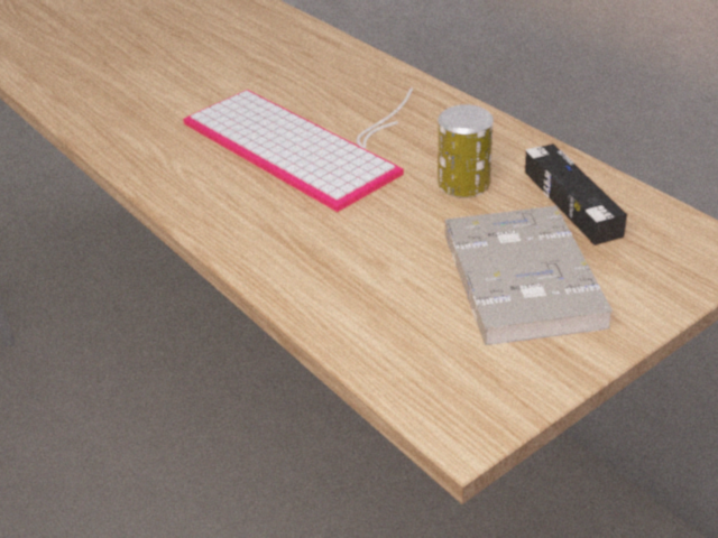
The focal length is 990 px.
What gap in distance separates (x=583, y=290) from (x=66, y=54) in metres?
1.09

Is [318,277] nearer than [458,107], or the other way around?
[318,277]

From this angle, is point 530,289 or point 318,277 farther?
point 318,277

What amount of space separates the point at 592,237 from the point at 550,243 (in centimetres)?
7.0

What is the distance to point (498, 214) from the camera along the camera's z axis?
1290 mm

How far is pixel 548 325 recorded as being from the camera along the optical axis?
1.13m

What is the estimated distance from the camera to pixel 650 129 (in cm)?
164.6

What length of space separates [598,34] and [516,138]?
11.74 inches

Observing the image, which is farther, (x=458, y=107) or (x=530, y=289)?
(x=458, y=107)

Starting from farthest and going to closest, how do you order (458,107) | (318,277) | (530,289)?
1. (458,107)
2. (318,277)
3. (530,289)

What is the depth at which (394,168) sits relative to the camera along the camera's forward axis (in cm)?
141.4

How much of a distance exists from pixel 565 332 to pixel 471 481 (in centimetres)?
24.6

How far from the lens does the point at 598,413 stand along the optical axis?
208.3cm

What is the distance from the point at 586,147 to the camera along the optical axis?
1.78 metres

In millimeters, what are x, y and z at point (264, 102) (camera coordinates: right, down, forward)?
(-151, -265, 1580)

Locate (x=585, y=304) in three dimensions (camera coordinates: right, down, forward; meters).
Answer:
(0.261, 0.041, 1.141)

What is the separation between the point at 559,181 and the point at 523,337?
0.930ft

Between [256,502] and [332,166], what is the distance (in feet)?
3.12

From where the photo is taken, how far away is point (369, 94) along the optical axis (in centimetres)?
162.1

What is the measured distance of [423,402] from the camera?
1066 millimetres

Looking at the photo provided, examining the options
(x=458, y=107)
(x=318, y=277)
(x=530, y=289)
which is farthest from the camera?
(x=458, y=107)

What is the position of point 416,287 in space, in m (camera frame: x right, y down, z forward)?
(0.071, 0.023, 1.222)

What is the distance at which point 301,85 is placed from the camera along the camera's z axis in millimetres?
1656
